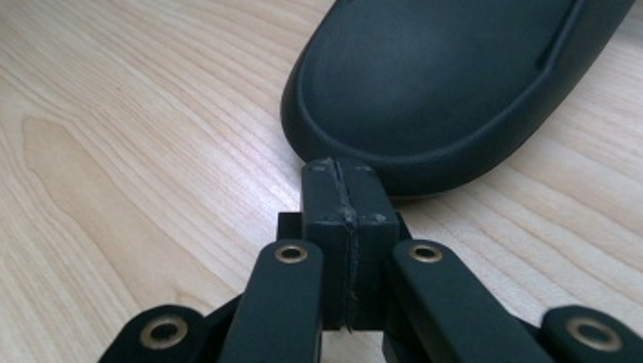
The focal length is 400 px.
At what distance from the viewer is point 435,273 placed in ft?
0.224

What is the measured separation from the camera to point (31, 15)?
0.230 m

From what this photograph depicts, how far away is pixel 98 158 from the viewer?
0.165 meters

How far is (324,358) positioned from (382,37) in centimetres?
10.9

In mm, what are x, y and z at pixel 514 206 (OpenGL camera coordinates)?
(65, -8, -137)

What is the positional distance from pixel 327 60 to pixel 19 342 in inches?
5.66

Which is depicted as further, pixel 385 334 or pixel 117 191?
pixel 117 191

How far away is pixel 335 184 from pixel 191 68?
13.1 cm

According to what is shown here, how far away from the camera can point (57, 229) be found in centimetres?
14.9

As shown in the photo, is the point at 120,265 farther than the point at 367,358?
Yes

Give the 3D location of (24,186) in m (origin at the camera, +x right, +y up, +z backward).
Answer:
(-0.127, -0.002, -0.161)

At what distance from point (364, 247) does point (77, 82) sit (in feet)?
0.609

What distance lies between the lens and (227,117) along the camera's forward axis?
0.170m

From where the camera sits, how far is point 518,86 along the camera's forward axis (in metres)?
0.125

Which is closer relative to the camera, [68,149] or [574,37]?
[574,37]

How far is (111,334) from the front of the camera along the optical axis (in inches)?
4.96

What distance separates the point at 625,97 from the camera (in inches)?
6.13
